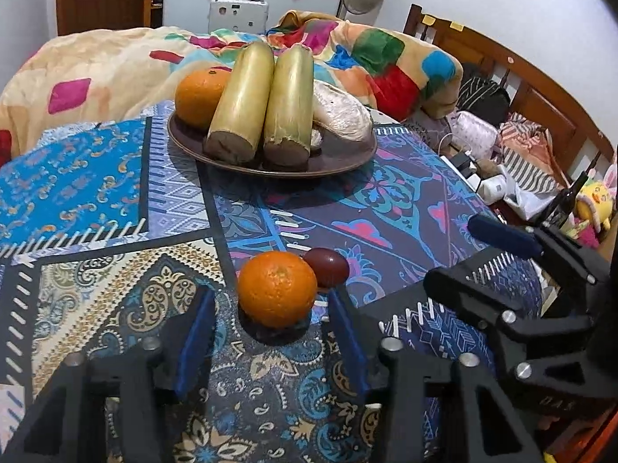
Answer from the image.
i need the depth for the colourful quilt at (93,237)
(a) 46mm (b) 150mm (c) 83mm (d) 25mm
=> (b) 150mm
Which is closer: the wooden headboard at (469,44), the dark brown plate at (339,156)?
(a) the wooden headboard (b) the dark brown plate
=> (b) the dark brown plate
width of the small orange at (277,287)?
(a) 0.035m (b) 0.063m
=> (a) 0.035m
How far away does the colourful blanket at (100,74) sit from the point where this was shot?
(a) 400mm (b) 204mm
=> (a) 400mm
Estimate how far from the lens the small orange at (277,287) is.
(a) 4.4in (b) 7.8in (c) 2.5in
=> (a) 4.4in
